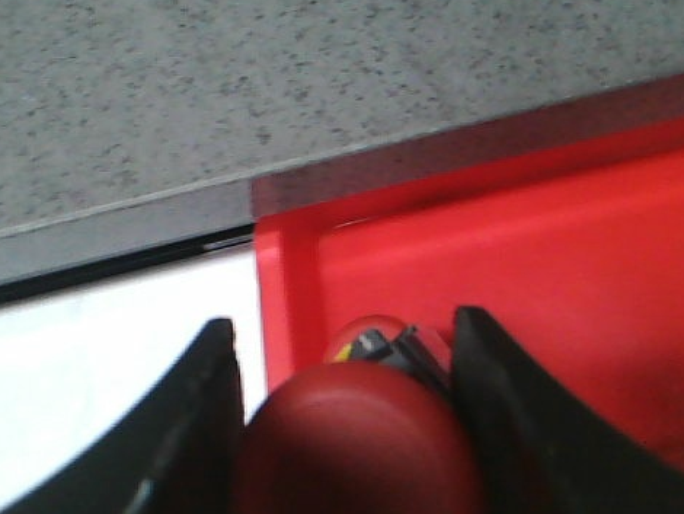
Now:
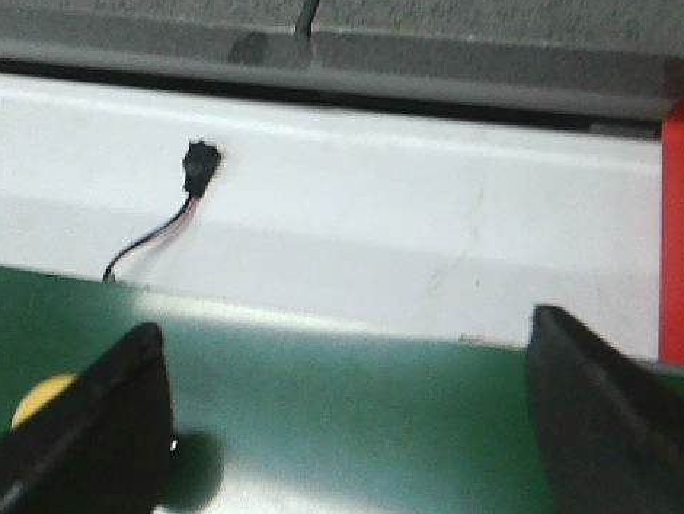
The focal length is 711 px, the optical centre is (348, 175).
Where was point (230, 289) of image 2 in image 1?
out of view
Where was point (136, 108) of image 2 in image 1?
out of view
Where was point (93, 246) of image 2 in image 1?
out of view
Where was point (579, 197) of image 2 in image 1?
hidden
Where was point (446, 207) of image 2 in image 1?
[50, 426]
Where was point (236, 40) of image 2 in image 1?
out of view
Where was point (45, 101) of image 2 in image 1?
out of view
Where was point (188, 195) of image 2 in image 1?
out of view
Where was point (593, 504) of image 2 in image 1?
on the gripper
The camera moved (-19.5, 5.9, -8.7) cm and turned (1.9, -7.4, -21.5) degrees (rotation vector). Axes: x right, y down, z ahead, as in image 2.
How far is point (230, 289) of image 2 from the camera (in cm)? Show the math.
In image 1: out of view, so can't triangulate
Depth by eye ~ 43.9 cm
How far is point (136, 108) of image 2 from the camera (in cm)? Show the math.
In image 1: out of view, so can't triangulate
Depth by eye ~ 52.9 cm
